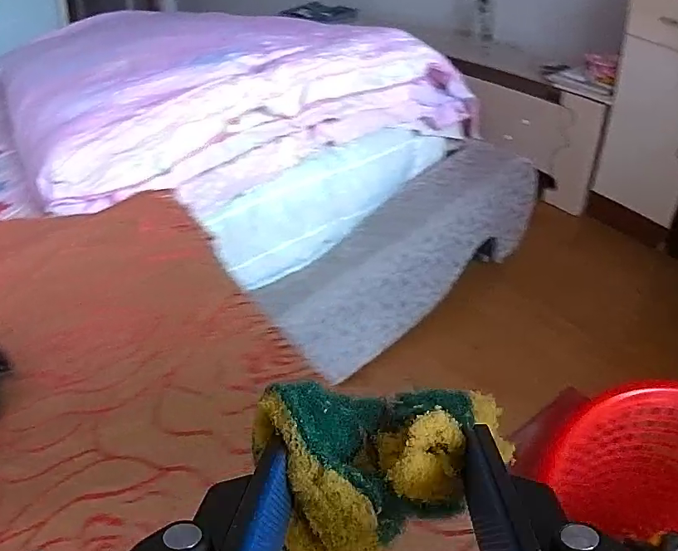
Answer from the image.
How far back from the lens is the folded pink quilt at x=228, y=104?
About 73.6 cm
I'd like to know the distance between the folded pink quilt at x=228, y=104 and point x=111, y=362.
About 57.3 cm
At what distance from the camera does point x=21, y=238 appear?
About 37.0 cm
Tell me how far it is between point x=152, y=41 and point x=21, y=238.
About 89.7 cm
